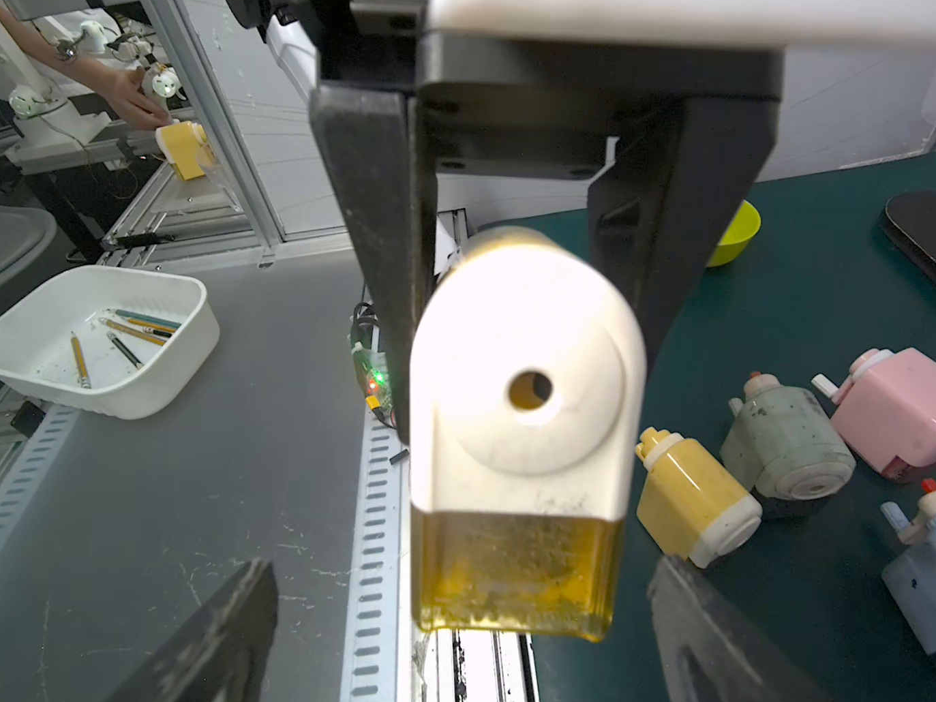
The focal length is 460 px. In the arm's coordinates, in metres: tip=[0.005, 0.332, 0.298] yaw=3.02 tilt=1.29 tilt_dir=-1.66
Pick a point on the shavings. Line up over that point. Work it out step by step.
Shavings: pixel (495, 540)
Where the gripper would land: (463, 592)
Error right in the picture ≈ 0.008 m
Error up in the picture ≈ 0.007 m
Picture right, in the arm's axes = (cos(yaw), sin(yaw)) = (cos(3.02), sin(3.02)) = (-0.993, 0.121)
Picture up, in the arm's axes = (-sin(yaw), cos(yaw)) = (-0.121, -0.993)
Move = error right × picture right + error up × picture up = 0.008 × (-0.993, 0.121) + 0.007 × (-0.121, -0.993) = (-0.009, -0.006) m
Target = tip + move = (0.005, 0.332) + (-0.009, -0.006) = (-0.004, 0.326) m
Length of the move = √((-0.009)² + (-0.006)²) = 0.011 m
Lined up already (within 0.02 m)? 0.011 < 0.02, so yes
